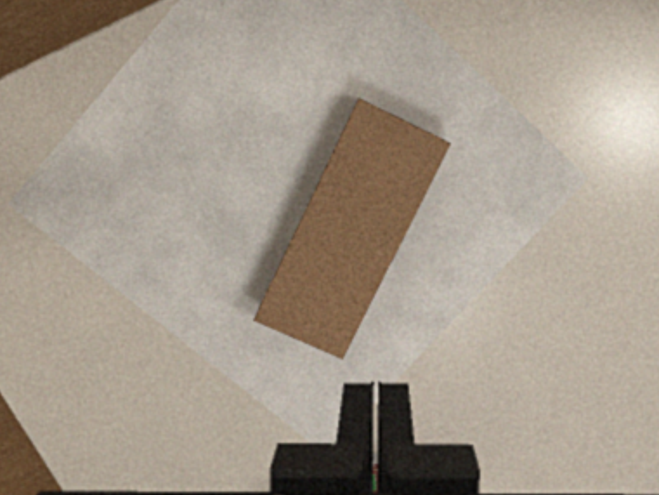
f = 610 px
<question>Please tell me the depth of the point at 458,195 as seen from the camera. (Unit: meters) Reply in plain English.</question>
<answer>The camera sees the point at 458,195 at a depth of 0.44 meters.</answer>
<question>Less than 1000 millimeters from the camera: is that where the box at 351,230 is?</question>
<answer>Yes</answer>
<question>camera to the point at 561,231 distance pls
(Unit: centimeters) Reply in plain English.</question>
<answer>From where the picture was taken, the point at 561,231 is about 44 centimeters away.</answer>
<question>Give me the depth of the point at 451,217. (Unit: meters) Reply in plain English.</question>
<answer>In camera coordinates, the point at 451,217 has a depth of 0.44 meters.</answer>
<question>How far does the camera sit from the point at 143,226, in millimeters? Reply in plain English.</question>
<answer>From the viewpoint of this photo, the point at 143,226 is 455 millimeters away.</answer>
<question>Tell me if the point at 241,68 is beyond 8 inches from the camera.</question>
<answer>Yes</answer>
